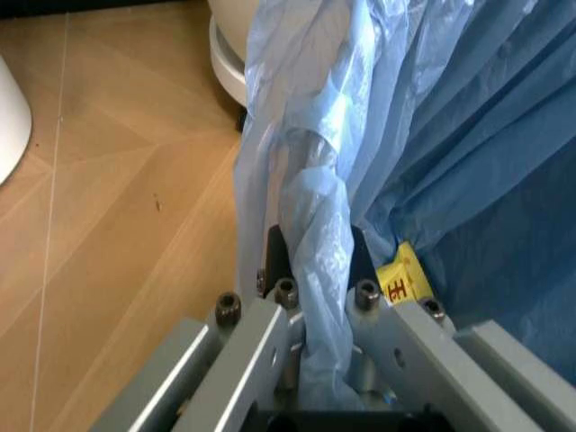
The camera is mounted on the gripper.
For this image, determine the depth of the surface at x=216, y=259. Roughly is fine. Its depth is about 0.54 meters.
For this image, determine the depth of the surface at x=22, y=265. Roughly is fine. Its depth is about 0.50 meters.
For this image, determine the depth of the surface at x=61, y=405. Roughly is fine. Its depth is about 0.42 meters.
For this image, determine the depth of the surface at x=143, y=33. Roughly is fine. Its depth is about 0.81 meters.
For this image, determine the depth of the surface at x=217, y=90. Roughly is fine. Its depth is about 0.73 meters.
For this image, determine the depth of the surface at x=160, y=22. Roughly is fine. Its depth is about 0.83 meters.
